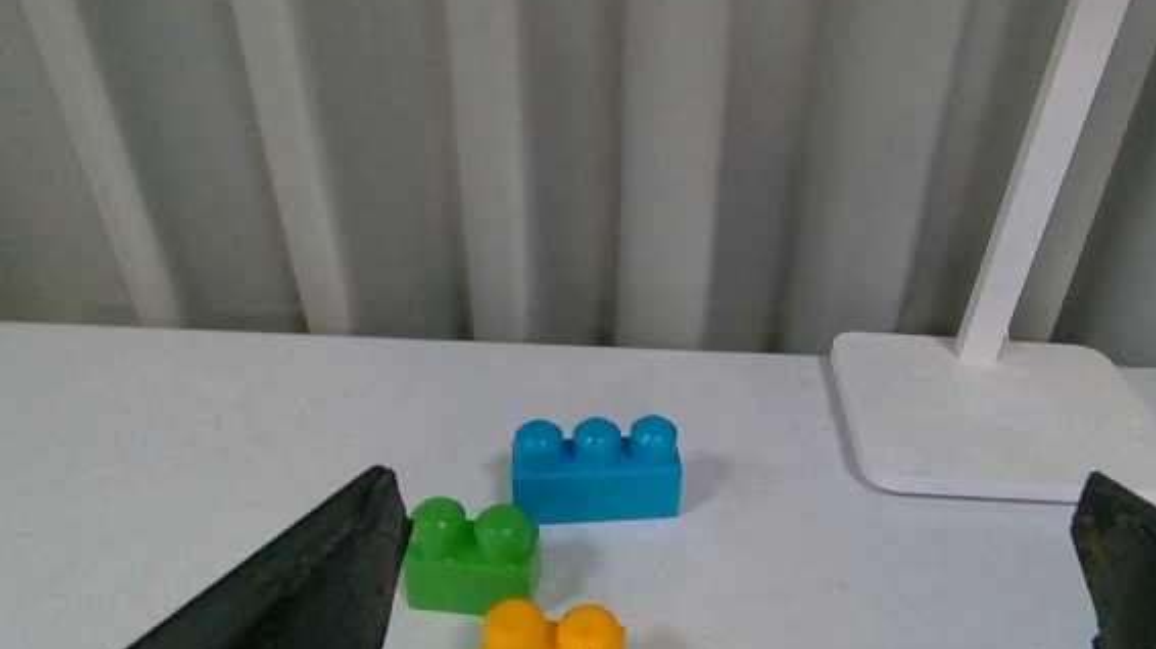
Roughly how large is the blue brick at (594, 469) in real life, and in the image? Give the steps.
Actual span: about 9.4 cm
Endpoints: (514, 474), (681, 465)
Apparent span = sqrt((681 - 514)^2 + (474 - 465)^2) = 167 px
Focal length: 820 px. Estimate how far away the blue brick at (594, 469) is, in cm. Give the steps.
Distance = focal length * actual span / apparent span = 820 * 9.4 / 167 = 46.2 cm
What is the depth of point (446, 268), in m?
0.699
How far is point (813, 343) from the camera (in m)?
0.705
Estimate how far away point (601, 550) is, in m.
0.464
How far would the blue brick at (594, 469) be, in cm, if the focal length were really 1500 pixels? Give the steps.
Distance = focal length * actual span / apparent span = 1500 * 9.4 / 167 = 84.4 cm
